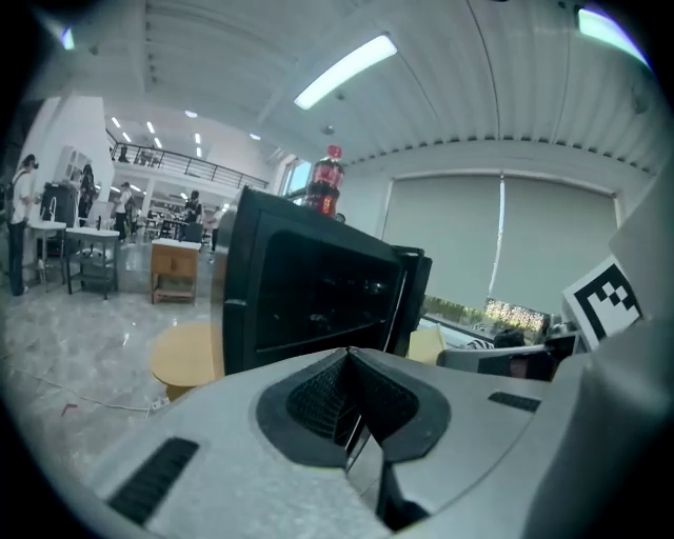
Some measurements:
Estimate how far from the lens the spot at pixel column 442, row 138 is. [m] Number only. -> 1.6
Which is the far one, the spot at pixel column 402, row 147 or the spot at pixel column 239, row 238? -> spot at pixel column 402, row 147
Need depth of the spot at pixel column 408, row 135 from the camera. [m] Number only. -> 1.8
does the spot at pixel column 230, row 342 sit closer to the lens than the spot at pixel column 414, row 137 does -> yep
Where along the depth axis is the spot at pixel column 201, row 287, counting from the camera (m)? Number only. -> 2.1
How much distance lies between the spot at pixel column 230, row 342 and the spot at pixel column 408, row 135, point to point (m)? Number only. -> 2.8
